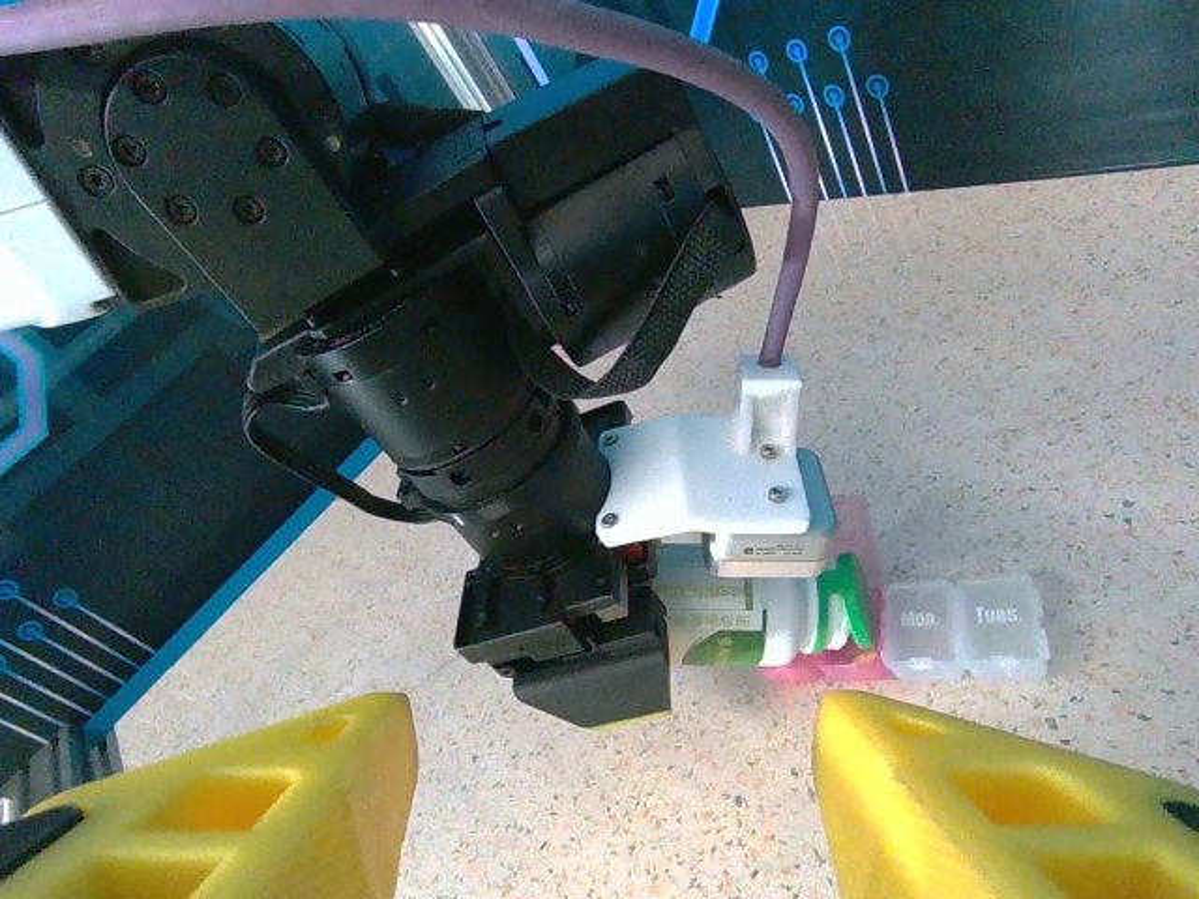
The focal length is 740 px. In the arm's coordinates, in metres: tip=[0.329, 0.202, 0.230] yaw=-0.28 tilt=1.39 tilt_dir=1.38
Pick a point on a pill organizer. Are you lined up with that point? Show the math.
Pill organizer: at (965, 624)
Spot straight below the gripper: below the picture
Offset right in the picture: about 0.054 m
Offset up in the picture: about 0.134 m
Picture right, in the arm's axes = (cos(yaw), sin(yaw)) = (cos(-0.28), sin(-0.28)) = (0.961, -0.276)
Picture up, in the arm's axes = (-sin(yaw), cos(yaw)) = (0.276, 0.961)
Move = offset right * picture right + offset up * picture up = 0.054 * (0.961, -0.276) + 0.134 * (0.276, 0.961) = (0.089, 0.114) m
Goal = tip + move = (0.329, 0.202) + (0.089, 0.114) = (0.418, 0.316) m
Length of the move = sqrt(0.089^2 + 0.114^2) = 0.145 m
Lined up (within 0.02 m)? 0.145 >= 0.02, so no
